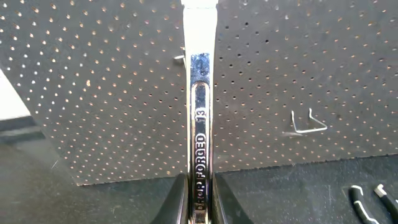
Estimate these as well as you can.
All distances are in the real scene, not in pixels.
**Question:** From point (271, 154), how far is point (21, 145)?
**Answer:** About 66.4 cm apart.

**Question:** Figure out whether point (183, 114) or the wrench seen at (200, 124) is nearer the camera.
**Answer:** The wrench seen at (200, 124) is closer to the camera.

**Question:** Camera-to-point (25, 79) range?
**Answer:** Estimated at 31.9 cm.

